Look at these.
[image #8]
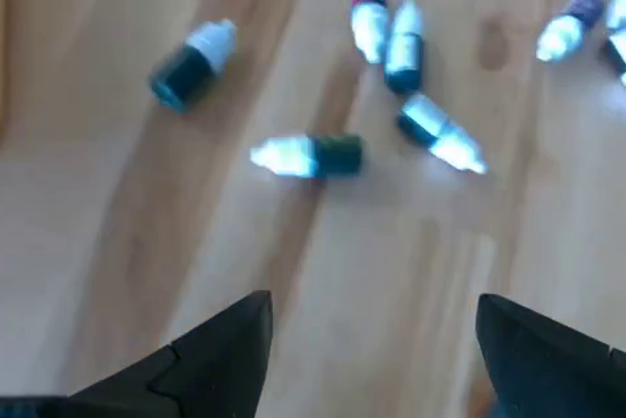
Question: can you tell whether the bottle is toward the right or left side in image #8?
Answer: left

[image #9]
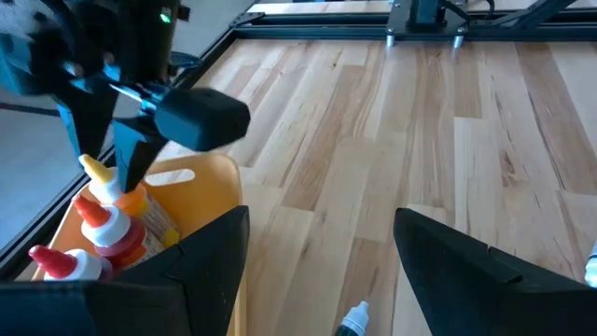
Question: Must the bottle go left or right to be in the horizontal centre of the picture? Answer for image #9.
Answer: right

